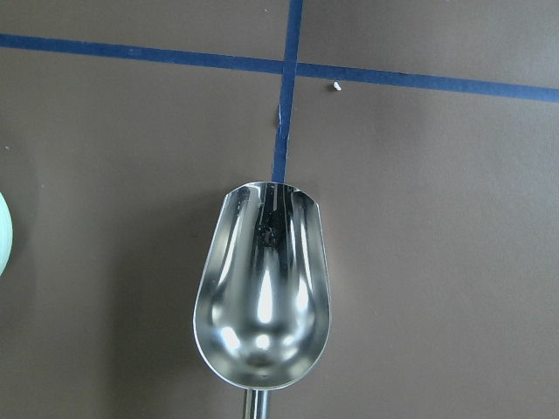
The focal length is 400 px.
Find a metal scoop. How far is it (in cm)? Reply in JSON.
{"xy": [263, 300], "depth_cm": 29.1}
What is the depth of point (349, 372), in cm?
33.0
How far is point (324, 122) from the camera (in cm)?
31.4
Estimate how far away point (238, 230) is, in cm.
30.1
